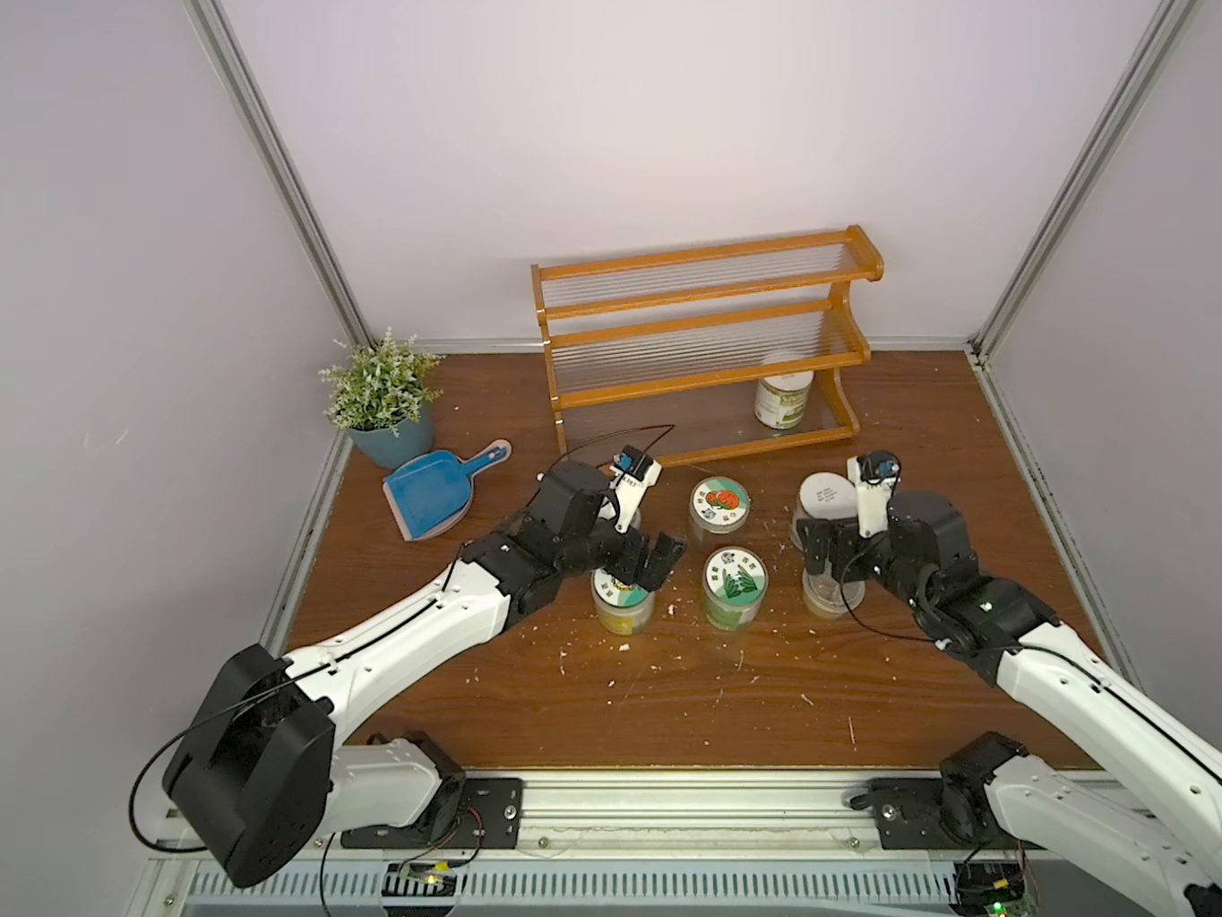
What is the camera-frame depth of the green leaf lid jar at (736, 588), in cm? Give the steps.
Real size ≈ 11.2 cm
Edge pixels: (736, 546), (736, 631)
Size in pixels = 631 - 546 = 85 px
Focal length ≈ 650 px
Distance from the camera = focal length × real size / size in pixels = 650 × 11.2 / 85 = 85.6 cm
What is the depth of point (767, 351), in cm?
102.2
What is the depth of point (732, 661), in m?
0.862
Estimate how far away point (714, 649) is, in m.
0.874
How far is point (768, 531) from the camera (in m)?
0.988
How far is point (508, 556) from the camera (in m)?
0.615
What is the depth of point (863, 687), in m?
0.836
